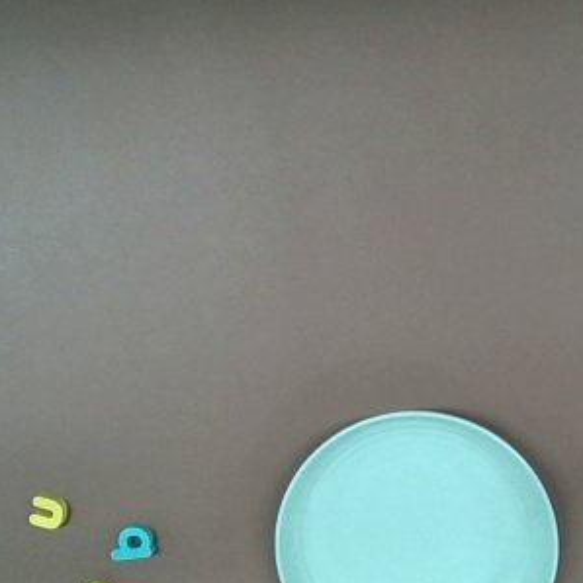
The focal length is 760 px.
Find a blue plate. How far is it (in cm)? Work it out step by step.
Pixel: (415, 533)
Endpoints: (276, 545), (558, 545)
Size in the image = 558 - 276 = 282 px
Physical size ~ 19.7 cm
Distance = focal length * physical size / size in the image = 760 * 19.7 / 282 = 53.1 cm
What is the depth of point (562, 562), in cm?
54.7
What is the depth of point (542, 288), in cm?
51.8
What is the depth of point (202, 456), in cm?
55.0
